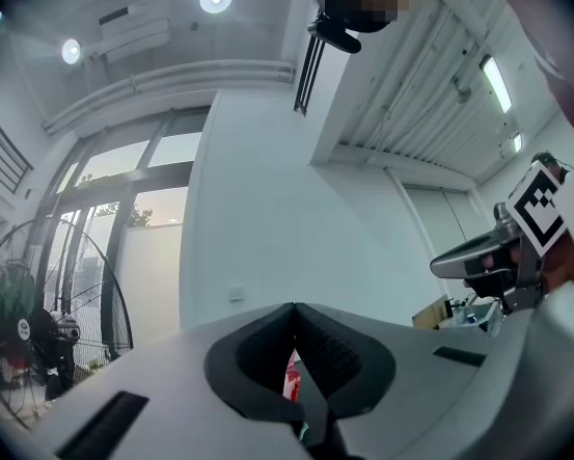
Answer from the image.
Find the depth of point (381, 222).

About 1.50 m

Less than 3 m between the lens and point (278, 118)?

Yes

Out of point (318, 298) and point (222, 115), which is closer in?

Point (318, 298)

Depth estimate for point (290, 139), please.

About 1.82 m

